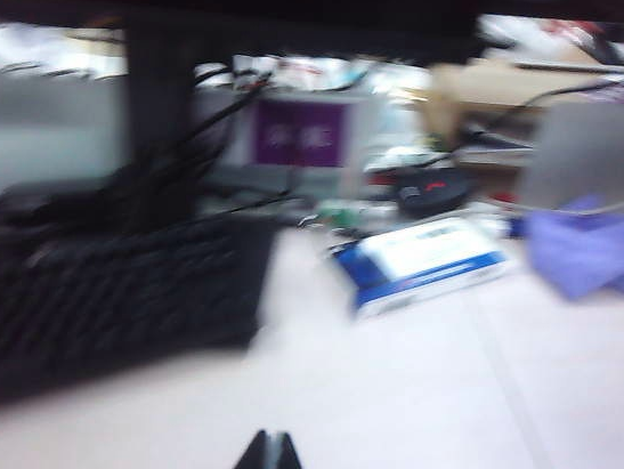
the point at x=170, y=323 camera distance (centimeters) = 44.6
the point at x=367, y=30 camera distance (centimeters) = 37.3
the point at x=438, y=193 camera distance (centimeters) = 65.5
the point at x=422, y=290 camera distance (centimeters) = 53.7
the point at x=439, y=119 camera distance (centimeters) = 73.3
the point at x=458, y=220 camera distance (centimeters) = 63.9
